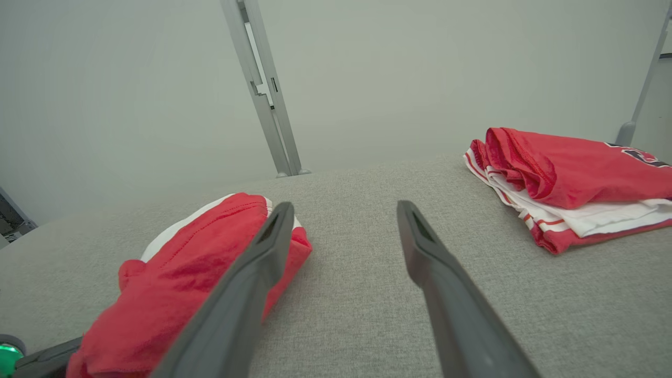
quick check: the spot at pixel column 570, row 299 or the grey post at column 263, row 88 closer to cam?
I'd say the spot at pixel column 570, row 299.
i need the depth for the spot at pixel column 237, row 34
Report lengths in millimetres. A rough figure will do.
Looks like 613 mm.
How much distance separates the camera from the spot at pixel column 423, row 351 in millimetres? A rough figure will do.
174 mm, roughly.
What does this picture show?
A two-fingered gripper faces a grey fabric-like surface with a crumpled red and white cloth on the left and a folded red and white cloth on the right, in front of pale panels with metal posts.
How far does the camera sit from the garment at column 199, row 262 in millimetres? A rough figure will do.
Approximately 164 mm.
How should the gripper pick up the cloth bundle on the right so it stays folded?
Grip all its layers together and lift gently.
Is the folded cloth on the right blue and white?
No, it is red and white.
